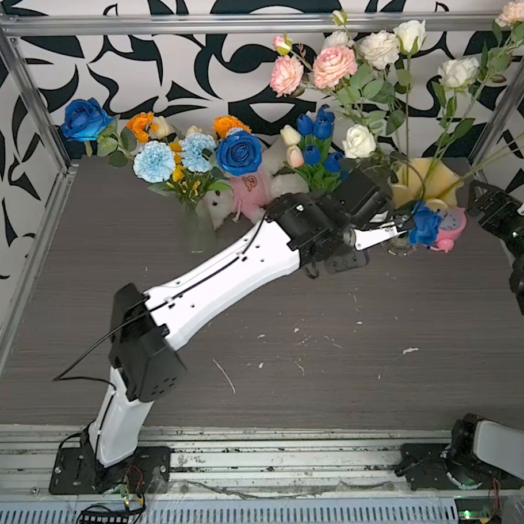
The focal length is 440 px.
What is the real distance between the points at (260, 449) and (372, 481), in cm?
19.6
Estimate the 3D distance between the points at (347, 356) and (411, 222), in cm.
36.2
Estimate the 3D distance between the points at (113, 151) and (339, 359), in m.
0.59
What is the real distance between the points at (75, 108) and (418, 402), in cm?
79.5
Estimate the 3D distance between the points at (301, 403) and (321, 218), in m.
0.47
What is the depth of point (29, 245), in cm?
110.0
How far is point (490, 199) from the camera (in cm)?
73.9
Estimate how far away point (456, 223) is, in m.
1.07
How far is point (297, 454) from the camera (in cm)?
77.5
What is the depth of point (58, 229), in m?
1.08
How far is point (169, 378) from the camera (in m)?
0.50
